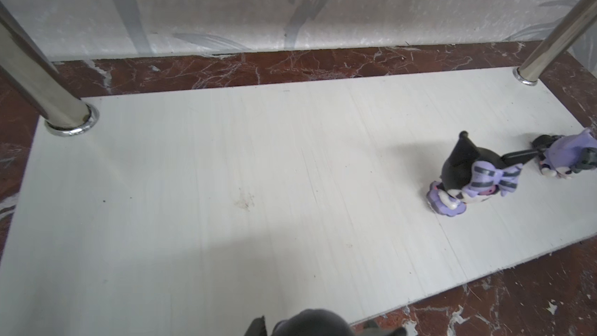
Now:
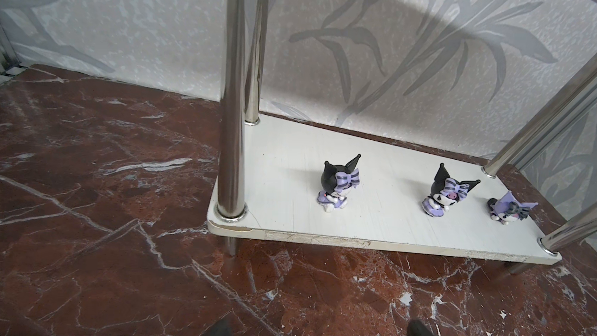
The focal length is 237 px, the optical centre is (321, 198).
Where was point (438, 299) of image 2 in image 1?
[457, 317]
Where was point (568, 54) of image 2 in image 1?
out of view
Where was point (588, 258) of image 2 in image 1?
out of view
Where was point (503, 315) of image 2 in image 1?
[552, 309]
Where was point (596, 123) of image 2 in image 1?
out of view
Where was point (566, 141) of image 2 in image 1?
out of view
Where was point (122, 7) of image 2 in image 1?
out of view
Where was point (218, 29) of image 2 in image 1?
out of view
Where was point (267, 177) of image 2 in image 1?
[118, 230]
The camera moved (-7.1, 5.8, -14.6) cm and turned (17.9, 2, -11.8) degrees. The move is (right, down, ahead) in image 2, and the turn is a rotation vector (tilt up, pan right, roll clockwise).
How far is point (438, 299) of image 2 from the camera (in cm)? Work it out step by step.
Match in image 1: (457, 317)
Lens distortion: small, but non-square pixels can throw off triangulation
Depth by eye ≈ 32.2 cm
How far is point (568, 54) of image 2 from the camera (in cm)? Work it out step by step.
Match in image 1: out of view, so can't triangulate
Depth by eye ≈ 54.4 cm
